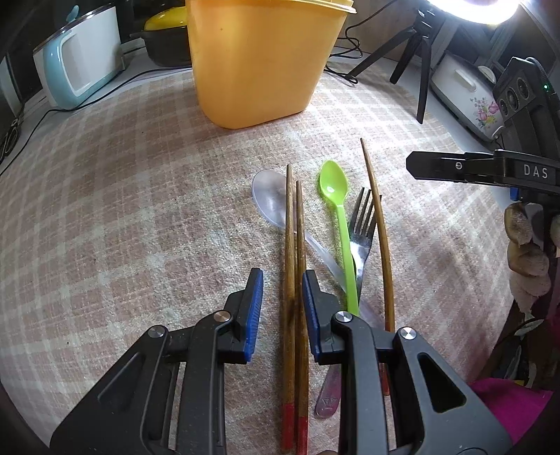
<question>Would you say the surface at (324,159) sits under 360 mm away from the camera?</question>
<answer>Yes.</answer>
<question>Would you say the surface at (229,188) sits under 130 mm away from the camera?</question>
<answer>No.</answer>
<question>Would you say the surface at (260,111) sits under 300 mm away from the camera?</question>
<answer>Yes.</answer>
